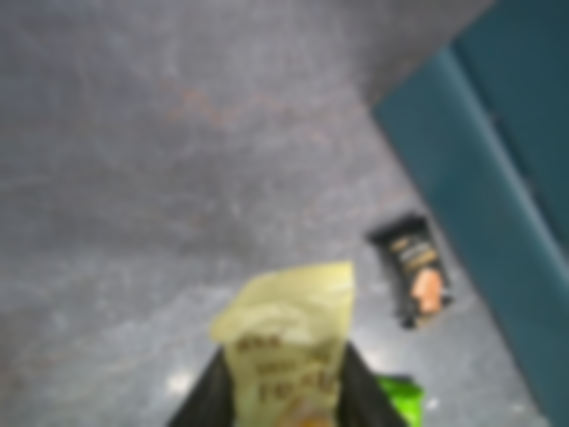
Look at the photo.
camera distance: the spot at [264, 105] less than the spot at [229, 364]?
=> No.
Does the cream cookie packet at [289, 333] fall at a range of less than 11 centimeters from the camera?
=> Yes.
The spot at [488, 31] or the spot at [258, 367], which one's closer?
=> The spot at [258, 367].
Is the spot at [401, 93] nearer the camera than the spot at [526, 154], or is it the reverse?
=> The spot at [526, 154].
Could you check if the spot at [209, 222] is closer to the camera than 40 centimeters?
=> Yes.
